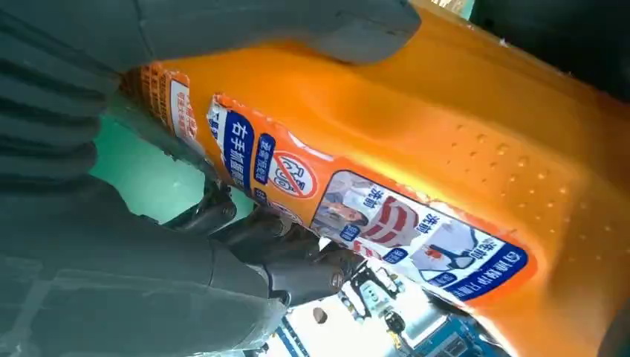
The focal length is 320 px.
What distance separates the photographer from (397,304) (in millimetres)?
3127

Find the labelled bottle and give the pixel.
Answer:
[446, 149]
